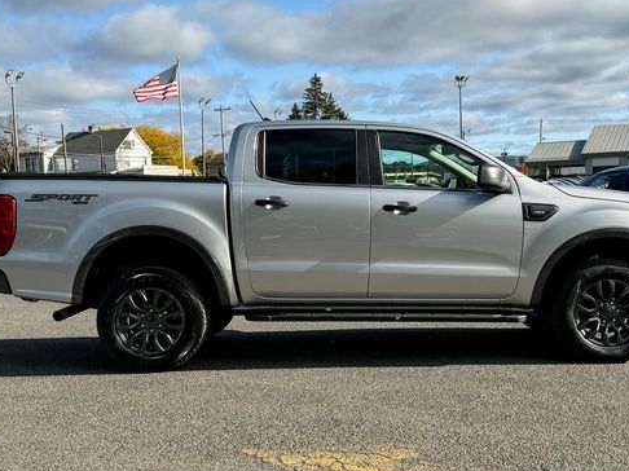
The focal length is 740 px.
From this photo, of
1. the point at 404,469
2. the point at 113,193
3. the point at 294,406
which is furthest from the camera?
the point at 113,193

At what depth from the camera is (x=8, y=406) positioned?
200 inches

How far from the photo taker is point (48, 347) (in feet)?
23.2

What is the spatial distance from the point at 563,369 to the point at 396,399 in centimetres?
159

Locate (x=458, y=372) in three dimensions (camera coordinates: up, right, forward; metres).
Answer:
(-1.08, 1.14, 5.76)

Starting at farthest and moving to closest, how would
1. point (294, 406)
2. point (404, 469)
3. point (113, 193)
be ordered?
point (113, 193) → point (294, 406) → point (404, 469)

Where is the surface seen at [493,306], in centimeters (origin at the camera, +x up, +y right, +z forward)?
(-57, 146, 592)

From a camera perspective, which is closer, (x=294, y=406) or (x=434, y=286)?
(x=294, y=406)

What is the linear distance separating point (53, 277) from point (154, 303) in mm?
827

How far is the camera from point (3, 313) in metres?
9.20

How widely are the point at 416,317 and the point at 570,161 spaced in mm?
69424

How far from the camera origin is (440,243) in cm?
583

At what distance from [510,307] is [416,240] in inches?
37.8

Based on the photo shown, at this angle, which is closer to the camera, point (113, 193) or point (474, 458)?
point (474, 458)

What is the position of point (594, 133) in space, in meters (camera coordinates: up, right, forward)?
(9.65, 26.60, 69.41)

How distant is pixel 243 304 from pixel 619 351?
10.0 ft

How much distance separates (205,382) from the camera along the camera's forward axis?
5.62 metres

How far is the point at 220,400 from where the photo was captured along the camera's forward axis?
512cm

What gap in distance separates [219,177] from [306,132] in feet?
2.65

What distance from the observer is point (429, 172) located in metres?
6.01

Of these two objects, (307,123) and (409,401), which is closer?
(409,401)

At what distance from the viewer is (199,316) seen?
19.2 feet

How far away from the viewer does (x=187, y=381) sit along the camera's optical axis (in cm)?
566
